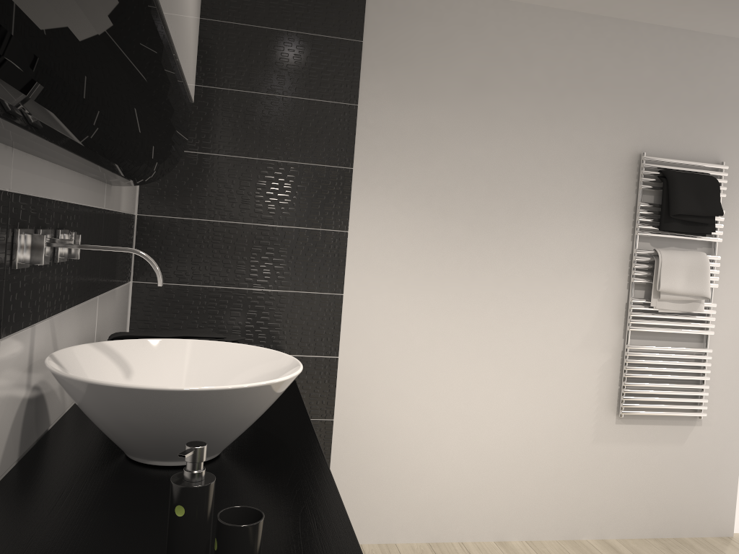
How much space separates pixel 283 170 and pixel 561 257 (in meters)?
1.37

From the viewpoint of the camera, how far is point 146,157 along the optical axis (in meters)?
1.63

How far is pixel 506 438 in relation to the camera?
302 centimetres

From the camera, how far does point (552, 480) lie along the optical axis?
3.08 meters

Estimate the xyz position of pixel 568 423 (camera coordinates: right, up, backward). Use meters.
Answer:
(0.96, -0.81, -3.08)

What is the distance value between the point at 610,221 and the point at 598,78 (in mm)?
681

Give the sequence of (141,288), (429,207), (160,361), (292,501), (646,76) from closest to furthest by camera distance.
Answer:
(292,501) < (160,361) < (141,288) < (429,207) < (646,76)

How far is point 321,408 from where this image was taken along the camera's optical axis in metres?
2.83

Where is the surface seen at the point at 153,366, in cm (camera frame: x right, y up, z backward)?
(-56, -29, -165)

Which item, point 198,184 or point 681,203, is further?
point 681,203

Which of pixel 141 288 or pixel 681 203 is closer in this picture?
pixel 141 288

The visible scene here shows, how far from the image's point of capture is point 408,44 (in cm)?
286

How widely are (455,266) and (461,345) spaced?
1.21 feet

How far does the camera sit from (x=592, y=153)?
3058mm

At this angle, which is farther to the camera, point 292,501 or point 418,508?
point 418,508

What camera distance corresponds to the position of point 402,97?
2.86 metres

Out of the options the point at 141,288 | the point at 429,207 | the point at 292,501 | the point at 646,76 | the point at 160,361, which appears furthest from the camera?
the point at 646,76

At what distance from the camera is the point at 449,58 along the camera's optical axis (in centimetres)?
290

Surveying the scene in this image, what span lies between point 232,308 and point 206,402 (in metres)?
1.53

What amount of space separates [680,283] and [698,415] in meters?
0.68

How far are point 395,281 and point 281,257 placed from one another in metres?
0.52

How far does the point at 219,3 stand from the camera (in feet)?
8.82

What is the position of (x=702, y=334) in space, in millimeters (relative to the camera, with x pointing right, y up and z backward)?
(1650, -388, -3169)
